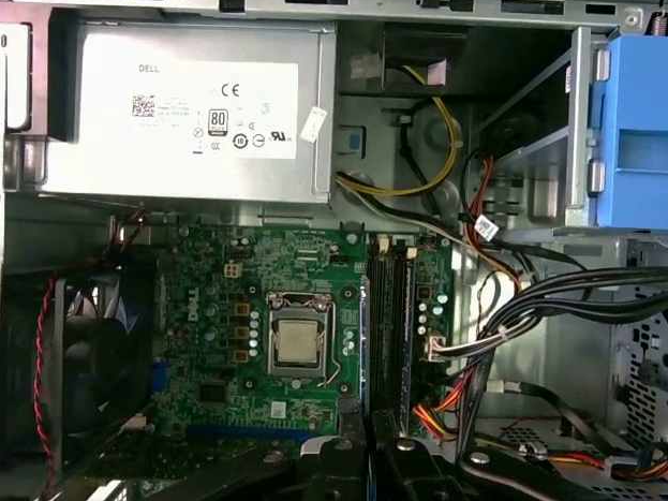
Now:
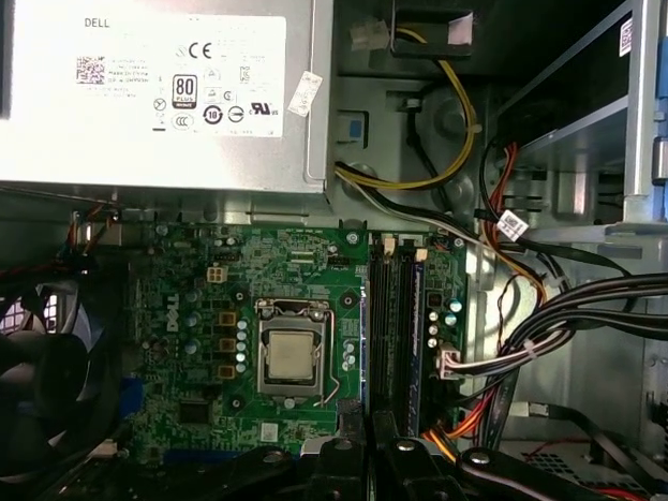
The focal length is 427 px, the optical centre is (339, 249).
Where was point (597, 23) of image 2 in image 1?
[552, 61]
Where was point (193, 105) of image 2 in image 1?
[225, 133]
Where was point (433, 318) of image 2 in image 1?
[422, 308]
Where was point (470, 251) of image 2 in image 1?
[455, 250]
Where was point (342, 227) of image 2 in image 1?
[342, 229]
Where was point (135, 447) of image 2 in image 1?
[160, 423]
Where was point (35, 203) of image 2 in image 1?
[85, 209]
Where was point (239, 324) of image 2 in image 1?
[252, 314]
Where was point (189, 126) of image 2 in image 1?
[221, 149]
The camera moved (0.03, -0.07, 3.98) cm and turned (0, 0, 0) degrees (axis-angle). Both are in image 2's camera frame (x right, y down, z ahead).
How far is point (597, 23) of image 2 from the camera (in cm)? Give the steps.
Same point in image 1: (552, 61)
Lens distortion: small
With the camera's turn undone = (552, 61) rotated by (0, 0, 0) degrees = (552, 61)
Shift in x = 552 - 597 = -45 px
Pixels from centre = 552 - 339 = 213 px
Depth = (focal length × move right - pixels from centre × move ahead) / shift = (427 × 0.03 - 213 × 3.98) / (-45) = (12.81 - 847.74) / (-45) = -834.93 / (-45) = 18.6 cm
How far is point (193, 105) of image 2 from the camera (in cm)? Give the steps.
Same point in image 1: (225, 133)
Lens distortion: small
With the camera's turn undone = (225, 133) rotated by (0, 0, 0) degrees = (225, 133)
Shift in x = 225 - 193 = 32 px
Pixels from centre = 225 - 339 = -114 px
Depth = (focal length × move right - pixels from centre × move ahead) / shift = (427 × 0.03 - (-114) × 3.98) / 32 = (12.81 - (-453.72)) / 32 = 466.53 / 32 = 14.6 cm
